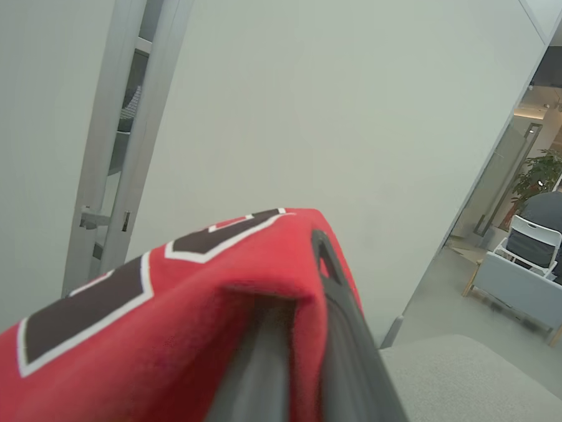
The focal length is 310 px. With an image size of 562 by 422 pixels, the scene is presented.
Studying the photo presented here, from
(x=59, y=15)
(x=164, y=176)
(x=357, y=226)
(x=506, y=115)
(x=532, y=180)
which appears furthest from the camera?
(x=532, y=180)

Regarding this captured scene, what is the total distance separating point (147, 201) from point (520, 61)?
1039mm

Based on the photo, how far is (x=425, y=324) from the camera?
1655 millimetres

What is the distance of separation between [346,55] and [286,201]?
295 millimetres

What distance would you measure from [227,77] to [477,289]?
2562mm

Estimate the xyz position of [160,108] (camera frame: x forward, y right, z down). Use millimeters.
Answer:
(485, -182, -154)

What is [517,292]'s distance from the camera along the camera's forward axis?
6.402 ft

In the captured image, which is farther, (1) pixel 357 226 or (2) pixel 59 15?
(1) pixel 357 226

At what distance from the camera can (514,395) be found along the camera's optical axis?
55.7 centimetres

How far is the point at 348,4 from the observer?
21.68 inches

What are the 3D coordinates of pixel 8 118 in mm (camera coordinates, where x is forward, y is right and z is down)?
(406, -351, -119)

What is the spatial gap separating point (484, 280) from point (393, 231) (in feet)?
5.94

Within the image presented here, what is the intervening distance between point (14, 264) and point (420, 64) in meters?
0.84

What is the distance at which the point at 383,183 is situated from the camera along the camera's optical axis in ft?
2.50

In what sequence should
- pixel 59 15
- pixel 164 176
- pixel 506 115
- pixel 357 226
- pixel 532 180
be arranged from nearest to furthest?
pixel 59 15
pixel 164 176
pixel 357 226
pixel 506 115
pixel 532 180

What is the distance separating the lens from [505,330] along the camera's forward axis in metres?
1.82

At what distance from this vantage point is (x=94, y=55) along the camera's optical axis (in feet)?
1.39

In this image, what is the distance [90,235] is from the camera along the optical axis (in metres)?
0.50

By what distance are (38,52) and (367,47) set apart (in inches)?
20.44

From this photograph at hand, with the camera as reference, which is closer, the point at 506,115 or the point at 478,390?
the point at 478,390

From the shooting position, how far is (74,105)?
0.43 m

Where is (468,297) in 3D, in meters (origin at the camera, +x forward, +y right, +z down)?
(2.207, 1.434, 0.655)

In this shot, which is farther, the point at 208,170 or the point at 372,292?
the point at 372,292
